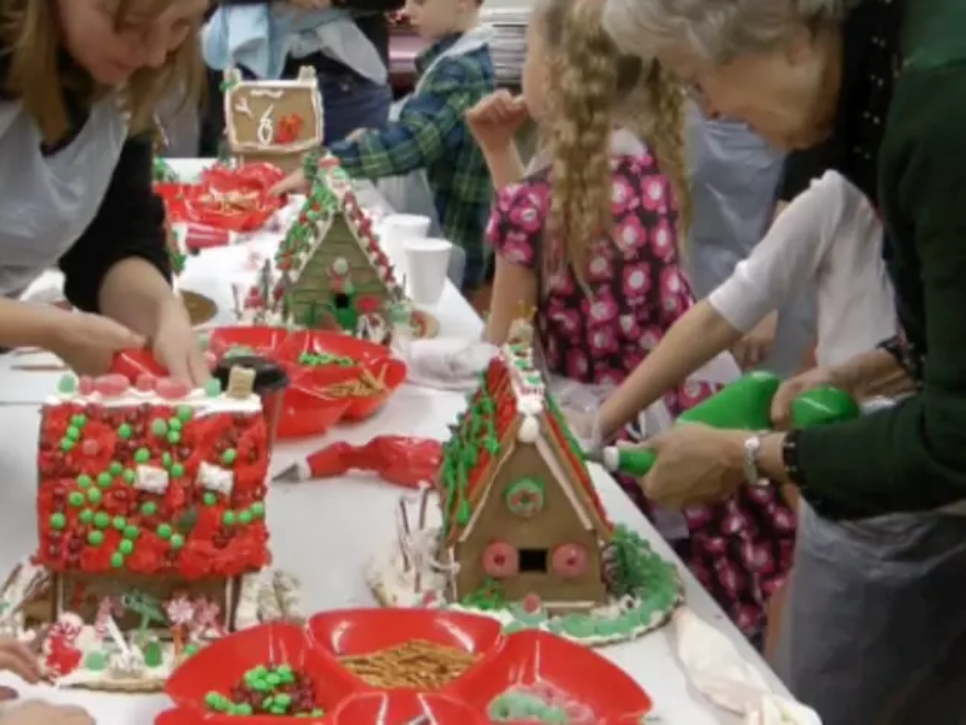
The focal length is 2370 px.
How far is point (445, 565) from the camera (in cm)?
212.3
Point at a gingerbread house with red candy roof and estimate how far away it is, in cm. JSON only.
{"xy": [142, 530], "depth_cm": 202.5}
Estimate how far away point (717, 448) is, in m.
2.137
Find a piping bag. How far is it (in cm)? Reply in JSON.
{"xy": [740, 415], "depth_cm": 224.5}
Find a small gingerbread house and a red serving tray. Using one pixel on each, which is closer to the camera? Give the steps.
Small gingerbread house: pixel (520, 498), depth ≈ 209.5 cm
Red serving tray: pixel (316, 378), depth ≈ 255.3 cm
Comparison: 209.5 < 255.3
Answer: small gingerbread house
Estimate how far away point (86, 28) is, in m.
2.092
